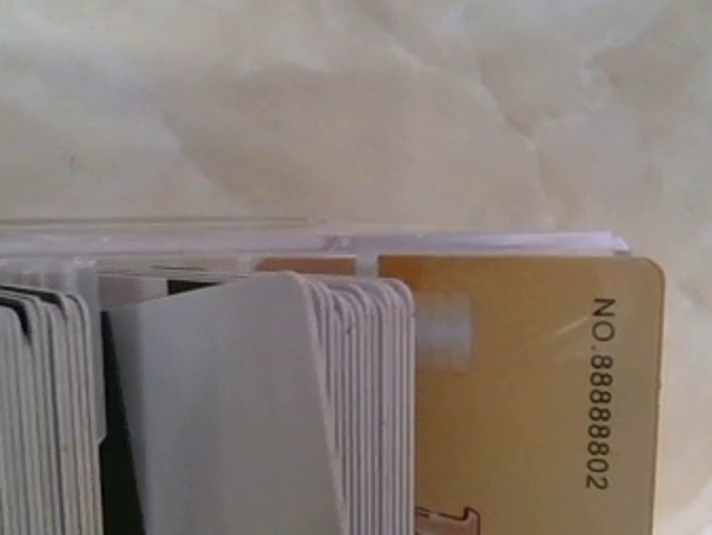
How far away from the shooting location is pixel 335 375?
9.4cm

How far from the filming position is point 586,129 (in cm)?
17.8

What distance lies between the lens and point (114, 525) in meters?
0.101

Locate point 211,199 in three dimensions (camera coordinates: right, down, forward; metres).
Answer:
(-0.026, -0.012, 0.152)

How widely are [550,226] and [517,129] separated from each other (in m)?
0.021

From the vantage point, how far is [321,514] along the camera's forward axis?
8.9 cm

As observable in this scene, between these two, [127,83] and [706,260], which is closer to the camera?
[127,83]

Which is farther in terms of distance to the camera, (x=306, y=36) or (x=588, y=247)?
(x=588, y=247)

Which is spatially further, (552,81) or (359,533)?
(552,81)

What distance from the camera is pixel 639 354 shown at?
10.2 centimetres

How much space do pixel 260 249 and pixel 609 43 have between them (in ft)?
0.283

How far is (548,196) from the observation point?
0.576ft

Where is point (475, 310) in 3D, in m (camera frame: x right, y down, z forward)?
(0.015, 0.006, 0.105)

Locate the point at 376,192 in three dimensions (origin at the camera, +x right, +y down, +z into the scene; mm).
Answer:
(4, -14, 163)

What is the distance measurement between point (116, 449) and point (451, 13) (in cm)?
10.7

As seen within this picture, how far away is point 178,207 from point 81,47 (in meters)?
0.031

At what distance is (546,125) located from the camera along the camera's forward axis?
0.572 ft

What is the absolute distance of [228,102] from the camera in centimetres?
15.2

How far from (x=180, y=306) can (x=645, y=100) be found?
126mm

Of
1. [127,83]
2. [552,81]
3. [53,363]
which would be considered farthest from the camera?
[552,81]

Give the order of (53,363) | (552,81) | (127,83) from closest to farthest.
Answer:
(53,363) → (127,83) → (552,81)

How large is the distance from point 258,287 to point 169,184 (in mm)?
65

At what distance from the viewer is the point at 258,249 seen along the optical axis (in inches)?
6.11
